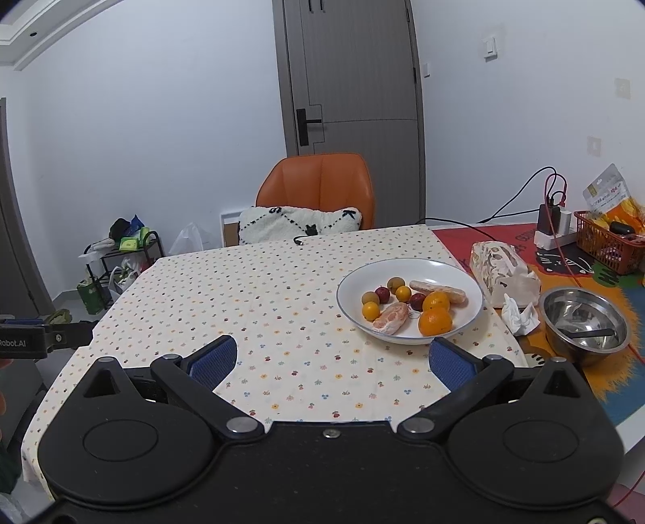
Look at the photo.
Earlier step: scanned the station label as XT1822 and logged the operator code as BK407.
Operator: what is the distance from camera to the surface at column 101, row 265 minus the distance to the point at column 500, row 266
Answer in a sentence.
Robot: The front-to-back separation from the point at column 500, row 266 back to the surface at column 101, row 265 is 1406 millimetres.
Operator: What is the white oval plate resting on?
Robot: The plate is on a table covered with a small-patterned cream cloth.
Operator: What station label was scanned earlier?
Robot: XT1822
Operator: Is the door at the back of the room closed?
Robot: Yes, the door at the back is closed.
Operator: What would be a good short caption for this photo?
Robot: Robot gripper facing a plate of food
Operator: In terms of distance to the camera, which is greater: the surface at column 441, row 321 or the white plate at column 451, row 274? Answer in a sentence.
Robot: Looking at the surface at column 441, row 321 and the white plate at column 451, row 274, the one further back is the white plate at column 451, row 274.
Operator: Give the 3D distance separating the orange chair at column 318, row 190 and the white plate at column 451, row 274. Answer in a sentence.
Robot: The distance from the orange chair at column 318, row 190 to the white plate at column 451, row 274 is 810 millimetres.
